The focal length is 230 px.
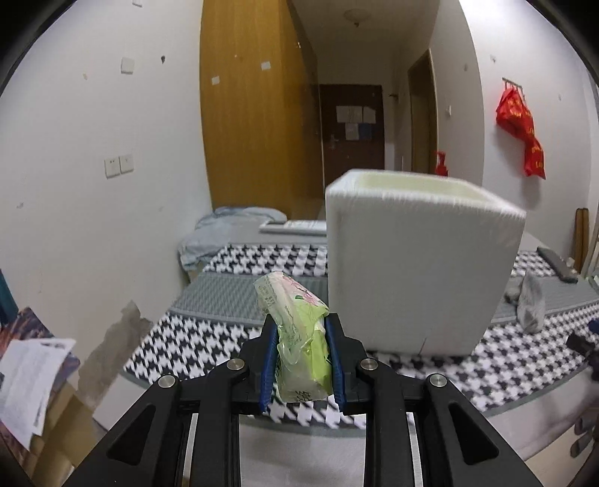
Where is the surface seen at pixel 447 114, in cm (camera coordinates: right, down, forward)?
(122.4, -121.9, 134.6)

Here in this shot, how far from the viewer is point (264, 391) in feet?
0.217

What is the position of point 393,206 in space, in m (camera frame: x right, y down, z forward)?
(0.066, -0.039, 0.153)

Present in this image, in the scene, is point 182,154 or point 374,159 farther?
point 374,159

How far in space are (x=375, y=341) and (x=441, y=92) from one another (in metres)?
2.217

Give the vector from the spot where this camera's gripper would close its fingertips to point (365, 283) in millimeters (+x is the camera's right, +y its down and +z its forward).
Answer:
(54, -15, 58)

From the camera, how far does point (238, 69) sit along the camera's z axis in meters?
1.086

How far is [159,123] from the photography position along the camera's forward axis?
0.916 m

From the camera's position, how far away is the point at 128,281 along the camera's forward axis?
2.828ft

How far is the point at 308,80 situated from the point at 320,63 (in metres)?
1.485

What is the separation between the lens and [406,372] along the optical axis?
0.195 metres

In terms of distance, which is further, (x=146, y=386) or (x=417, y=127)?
(x=417, y=127)

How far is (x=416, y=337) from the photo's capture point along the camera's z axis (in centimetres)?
20.0

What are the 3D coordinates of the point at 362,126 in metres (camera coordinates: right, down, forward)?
(1.020, -2.228, 3.265)

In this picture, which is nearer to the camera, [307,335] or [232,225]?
[307,335]

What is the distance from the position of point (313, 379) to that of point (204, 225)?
4.885ft

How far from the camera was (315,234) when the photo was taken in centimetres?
52.1

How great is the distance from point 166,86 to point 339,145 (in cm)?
313.6

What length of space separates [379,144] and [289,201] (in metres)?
2.797

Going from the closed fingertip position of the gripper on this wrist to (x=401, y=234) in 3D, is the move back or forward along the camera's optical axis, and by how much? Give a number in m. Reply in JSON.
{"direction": "forward", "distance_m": 0.030}

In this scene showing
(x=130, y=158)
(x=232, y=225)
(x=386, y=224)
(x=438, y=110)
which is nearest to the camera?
(x=386, y=224)

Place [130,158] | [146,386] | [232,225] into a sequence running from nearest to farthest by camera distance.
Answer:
[146,386], [130,158], [232,225]

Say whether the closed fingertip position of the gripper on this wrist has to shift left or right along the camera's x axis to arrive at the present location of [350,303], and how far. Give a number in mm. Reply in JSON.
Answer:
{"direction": "right", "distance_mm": 45}

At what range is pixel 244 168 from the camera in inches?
56.21

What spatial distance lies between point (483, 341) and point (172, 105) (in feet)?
5.252

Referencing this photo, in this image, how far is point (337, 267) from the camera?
191 millimetres

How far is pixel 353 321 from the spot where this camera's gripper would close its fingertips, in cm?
9.9
